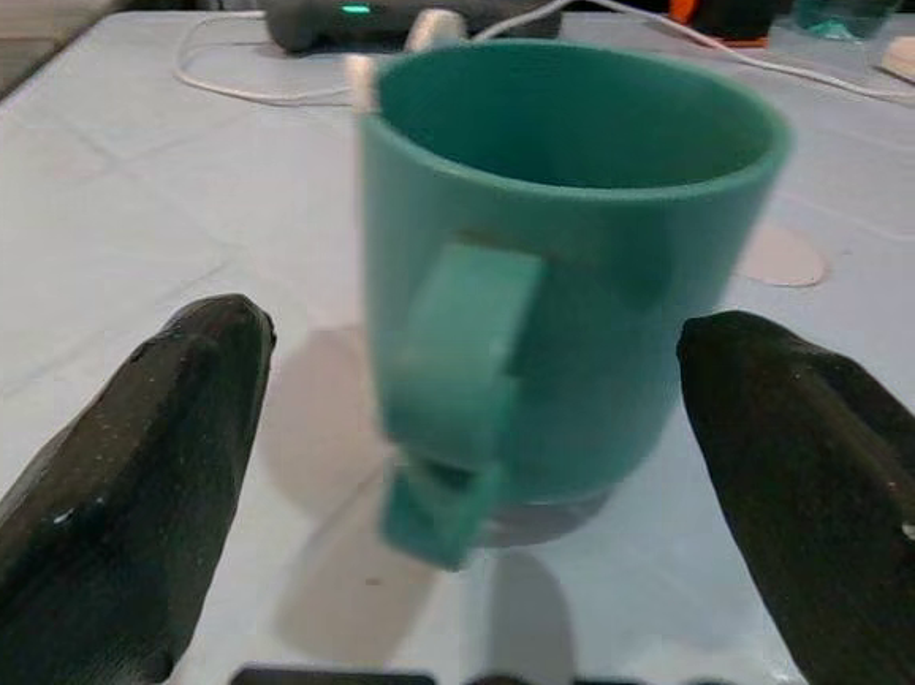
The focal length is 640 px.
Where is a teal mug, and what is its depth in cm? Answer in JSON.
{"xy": [577, 266], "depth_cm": 9.6}
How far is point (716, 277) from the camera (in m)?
0.106
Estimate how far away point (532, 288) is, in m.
0.095
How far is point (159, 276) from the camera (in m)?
0.233
